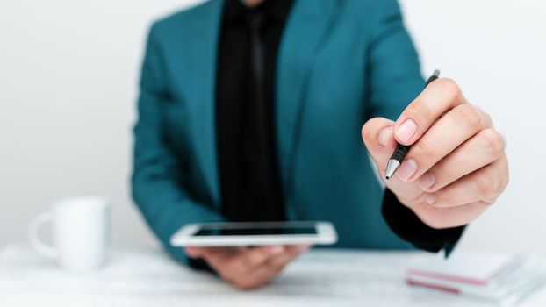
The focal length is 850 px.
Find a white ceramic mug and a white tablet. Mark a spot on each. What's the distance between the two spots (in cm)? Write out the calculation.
White ceramic mug: pixel (75, 232), depth ≈ 130.9 cm
White tablet: pixel (255, 233), depth ≈ 119.2 cm
Gap in the image plane ≈ 27.8 cm
Depth gap = 130.9 - 119.2 = 11.7 cm
Distance = sqrt(gap in the image plane^2 + depth gap^2) = sqrt(27.8^2 + 11.7^2) = 30.2 cm
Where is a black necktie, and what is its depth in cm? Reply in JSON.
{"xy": [258, 136], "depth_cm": 149.9}
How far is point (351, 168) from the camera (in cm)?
145.1
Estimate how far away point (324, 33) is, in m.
1.430
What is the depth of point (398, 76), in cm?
128.1
